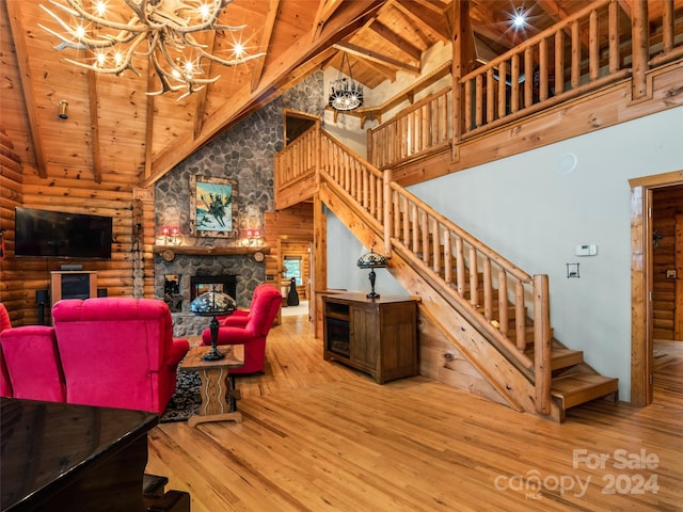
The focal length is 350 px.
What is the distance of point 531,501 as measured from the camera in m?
1.95

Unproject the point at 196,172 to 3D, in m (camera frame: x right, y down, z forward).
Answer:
(-3.15, -1.82, 7.70)

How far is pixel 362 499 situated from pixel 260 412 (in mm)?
1500

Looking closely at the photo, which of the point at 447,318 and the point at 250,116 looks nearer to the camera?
the point at 447,318

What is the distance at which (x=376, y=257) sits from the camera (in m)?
4.34

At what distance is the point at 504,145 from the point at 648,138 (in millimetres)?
1449

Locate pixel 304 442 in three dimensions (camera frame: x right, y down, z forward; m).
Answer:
(-0.28, 1.39, 2.64)

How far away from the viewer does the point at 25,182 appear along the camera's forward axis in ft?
20.4

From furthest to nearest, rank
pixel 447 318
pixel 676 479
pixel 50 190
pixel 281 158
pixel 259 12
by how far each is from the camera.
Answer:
1. pixel 281 158
2. pixel 50 190
3. pixel 259 12
4. pixel 447 318
5. pixel 676 479

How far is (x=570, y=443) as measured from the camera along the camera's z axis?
2.59 metres

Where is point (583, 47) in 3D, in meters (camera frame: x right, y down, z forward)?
(4.34, -3.74, 6.34)

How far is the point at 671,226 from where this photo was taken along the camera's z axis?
635 centimetres

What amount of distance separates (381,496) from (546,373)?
181 centimetres

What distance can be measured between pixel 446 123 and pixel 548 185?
186 centimetres

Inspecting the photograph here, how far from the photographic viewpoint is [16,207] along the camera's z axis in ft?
18.7

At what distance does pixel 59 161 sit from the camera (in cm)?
641

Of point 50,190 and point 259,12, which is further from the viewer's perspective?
point 50,190

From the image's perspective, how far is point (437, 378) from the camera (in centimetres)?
400

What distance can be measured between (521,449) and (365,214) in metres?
3.36

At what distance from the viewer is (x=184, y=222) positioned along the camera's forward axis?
7.56m

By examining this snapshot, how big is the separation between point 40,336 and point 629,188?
532 centimetres

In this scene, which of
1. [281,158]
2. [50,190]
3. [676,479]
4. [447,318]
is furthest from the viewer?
[281,158]

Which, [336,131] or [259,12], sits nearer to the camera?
[259,12]
